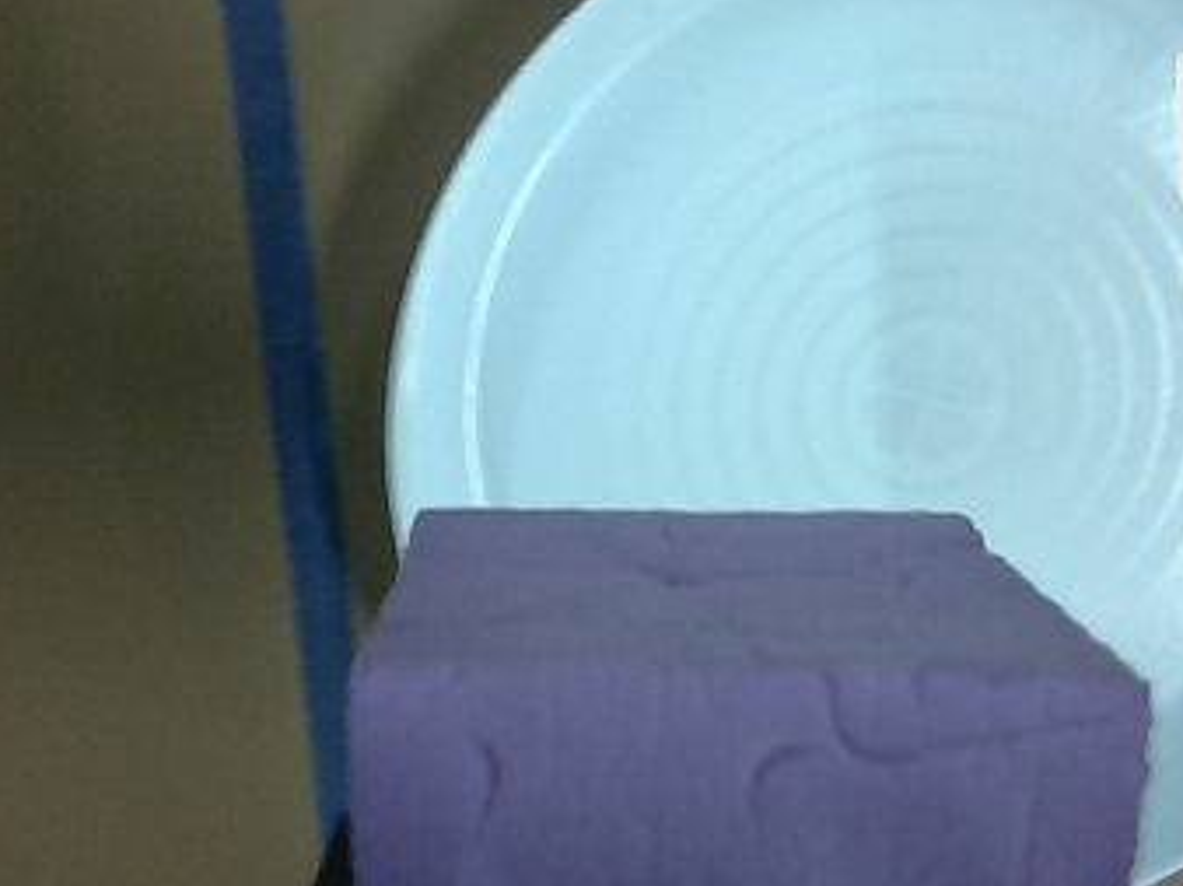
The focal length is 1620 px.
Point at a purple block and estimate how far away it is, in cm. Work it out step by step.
Location: (740, 824)
Edges: (355, 826), (1135, 826)
Size in pixels = 1135 - 355 = 780 px
Real size ≈ 5.9 cm
Distance from the camera = focal length * real size / size in pixels = 1620 * 5.9 / 780 = 12.3 cm
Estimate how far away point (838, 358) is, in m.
0.281
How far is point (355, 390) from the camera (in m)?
0.277
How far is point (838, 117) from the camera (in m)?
0.272
